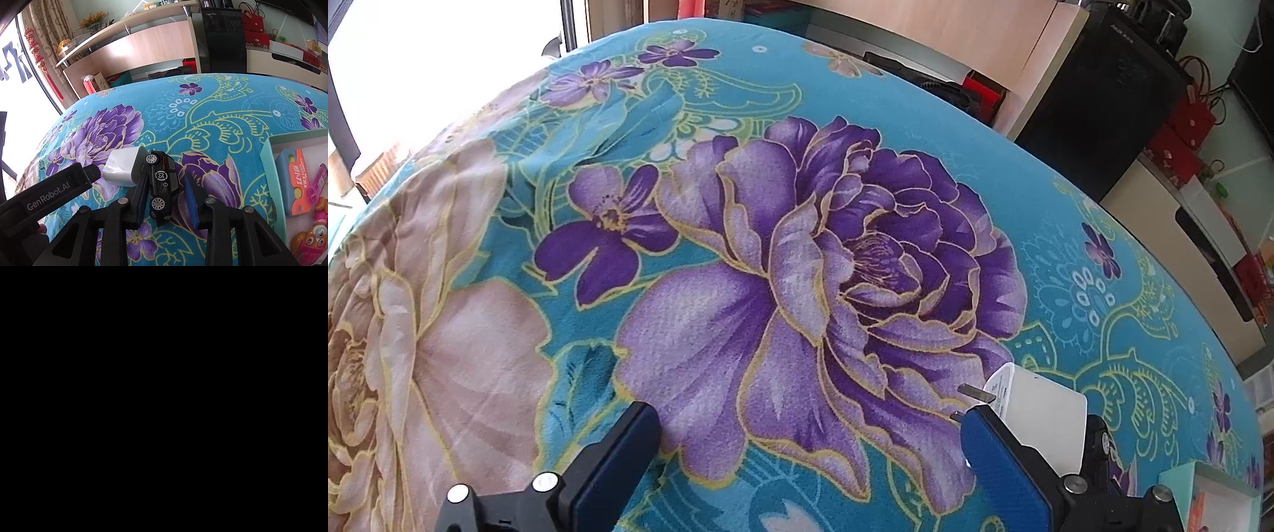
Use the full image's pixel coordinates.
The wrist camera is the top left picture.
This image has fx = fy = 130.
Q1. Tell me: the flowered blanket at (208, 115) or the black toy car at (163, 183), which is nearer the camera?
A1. The black toy car is nearer the lens.

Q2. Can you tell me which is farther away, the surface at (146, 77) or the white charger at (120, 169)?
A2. The surface at (146, 77) is further away.

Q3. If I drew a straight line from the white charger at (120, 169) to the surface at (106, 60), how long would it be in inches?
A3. Around 62 inches.

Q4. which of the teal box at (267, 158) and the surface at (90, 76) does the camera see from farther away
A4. The surface at (90, 76), by depth.

